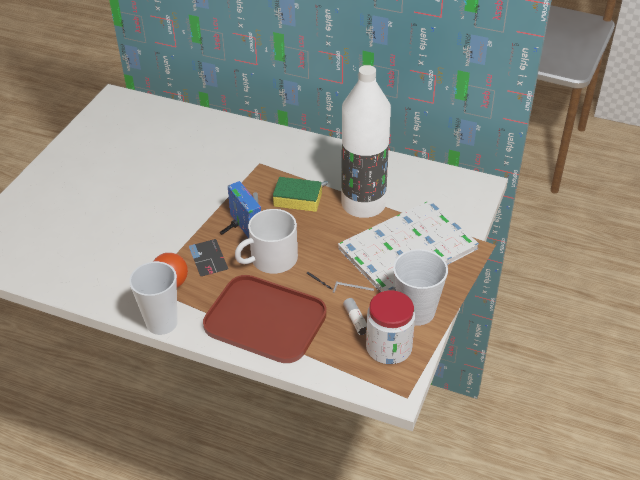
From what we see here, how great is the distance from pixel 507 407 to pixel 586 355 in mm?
309

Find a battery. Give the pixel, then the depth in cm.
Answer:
(355, 316), 155.9 cm

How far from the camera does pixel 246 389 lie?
2.530 m

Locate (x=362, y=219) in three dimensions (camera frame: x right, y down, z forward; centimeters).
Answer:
(8.3, -4.0, 176.3)

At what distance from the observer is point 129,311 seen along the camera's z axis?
5.254 ft

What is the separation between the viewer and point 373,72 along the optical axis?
1.575 m

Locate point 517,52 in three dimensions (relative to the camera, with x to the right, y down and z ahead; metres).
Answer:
(0.379, -0.360, 1.739)

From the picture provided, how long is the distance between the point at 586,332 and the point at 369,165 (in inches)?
50.11

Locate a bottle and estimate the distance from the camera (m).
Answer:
(365,146), 1.643 m

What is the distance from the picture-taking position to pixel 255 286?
5.365 ft

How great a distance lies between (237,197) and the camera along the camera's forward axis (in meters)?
1.697

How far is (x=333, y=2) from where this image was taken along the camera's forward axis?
1.821m

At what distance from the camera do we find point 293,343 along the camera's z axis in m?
1.540

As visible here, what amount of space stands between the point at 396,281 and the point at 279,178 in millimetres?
405

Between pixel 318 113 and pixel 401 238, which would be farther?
pixel 318 113

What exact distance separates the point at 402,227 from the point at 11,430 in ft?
4.384

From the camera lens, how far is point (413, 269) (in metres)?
1.570

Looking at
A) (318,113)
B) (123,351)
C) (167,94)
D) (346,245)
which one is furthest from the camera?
(123,351)

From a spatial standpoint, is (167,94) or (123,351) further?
(123,351)
